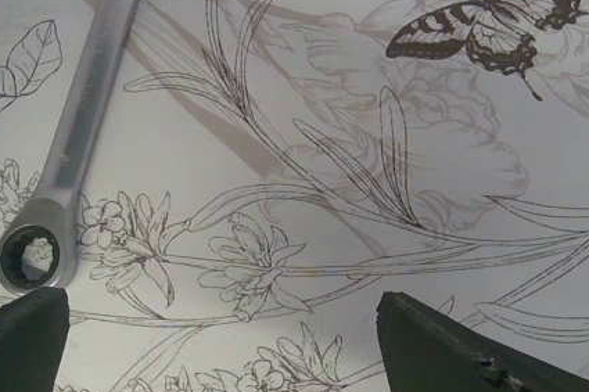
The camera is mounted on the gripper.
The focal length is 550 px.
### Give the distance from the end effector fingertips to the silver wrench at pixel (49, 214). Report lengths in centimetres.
12.2 centimetres

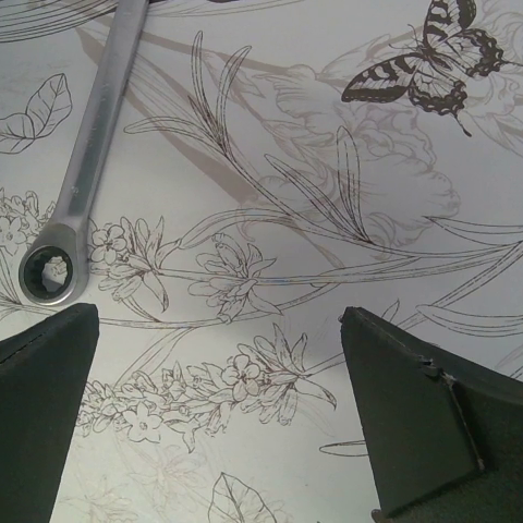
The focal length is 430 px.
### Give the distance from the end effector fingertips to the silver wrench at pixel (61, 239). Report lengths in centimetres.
11.8 centimetres

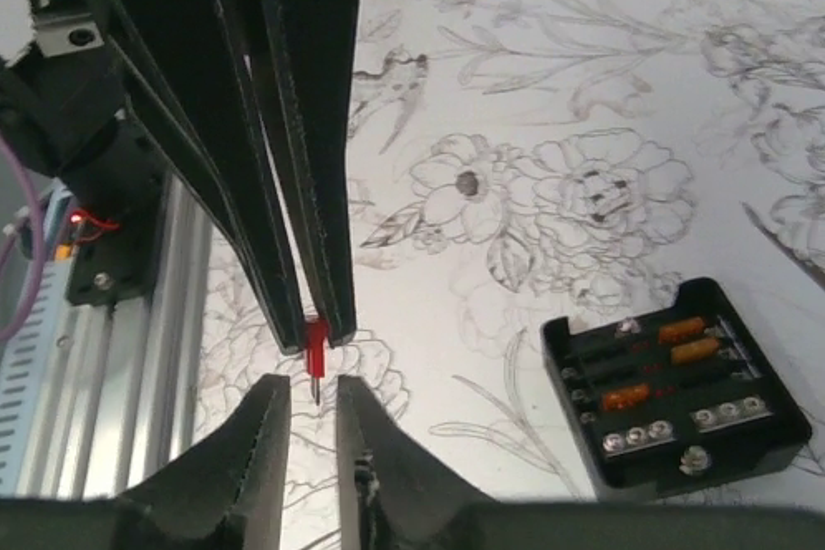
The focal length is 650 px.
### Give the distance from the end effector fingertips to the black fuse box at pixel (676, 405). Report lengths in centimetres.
21.8 centimetres

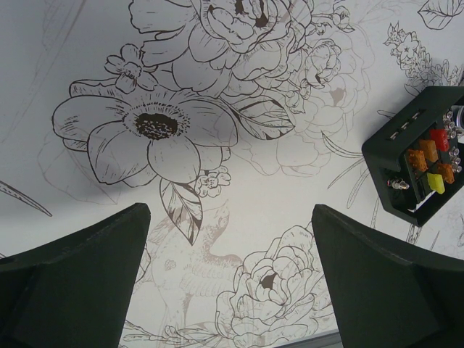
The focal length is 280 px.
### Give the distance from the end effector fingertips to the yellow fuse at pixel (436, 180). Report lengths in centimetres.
19.3 centimetres

